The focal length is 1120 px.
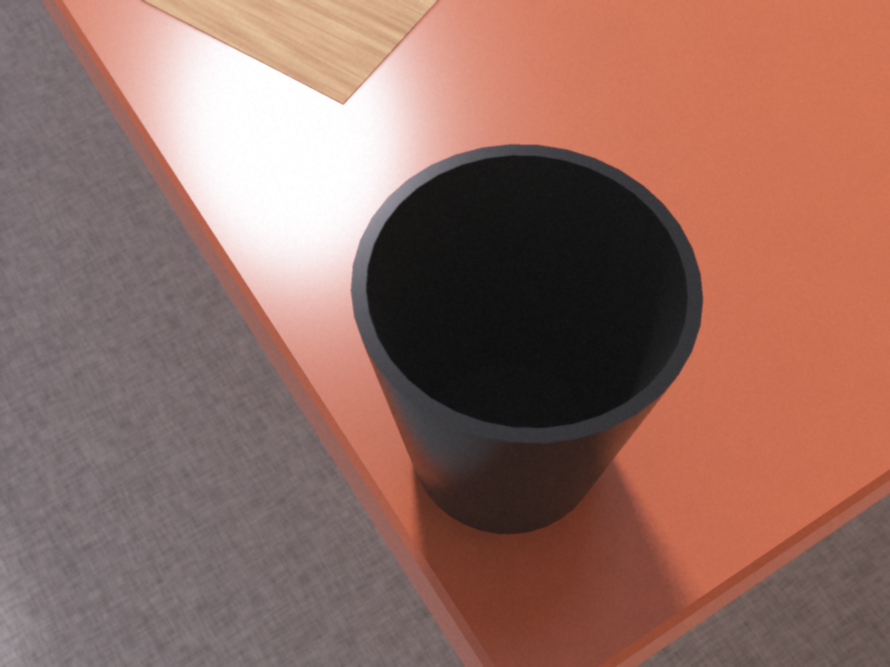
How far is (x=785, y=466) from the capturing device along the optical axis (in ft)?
0.94

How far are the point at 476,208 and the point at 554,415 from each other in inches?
2.65

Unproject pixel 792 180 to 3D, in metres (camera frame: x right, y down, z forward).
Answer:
(0.102, -0.045, 0.330)

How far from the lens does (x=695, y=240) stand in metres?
0.32

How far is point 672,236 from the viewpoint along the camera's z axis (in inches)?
8.87

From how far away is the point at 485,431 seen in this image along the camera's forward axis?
204 mm

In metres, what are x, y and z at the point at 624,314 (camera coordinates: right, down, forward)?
(0.040, -0.004, 0.253)

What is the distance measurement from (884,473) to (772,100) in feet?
0.41

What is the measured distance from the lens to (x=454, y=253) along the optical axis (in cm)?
25.5

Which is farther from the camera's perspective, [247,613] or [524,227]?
[247,613]

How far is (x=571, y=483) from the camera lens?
23.8 cm

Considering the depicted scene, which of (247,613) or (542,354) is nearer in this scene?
(542,354)

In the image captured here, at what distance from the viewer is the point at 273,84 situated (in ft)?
1.14

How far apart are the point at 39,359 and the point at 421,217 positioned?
89.9 centimetres

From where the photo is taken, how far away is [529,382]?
0.29 metres

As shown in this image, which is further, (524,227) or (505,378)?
(505,378)

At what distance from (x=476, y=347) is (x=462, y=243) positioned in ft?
0.14
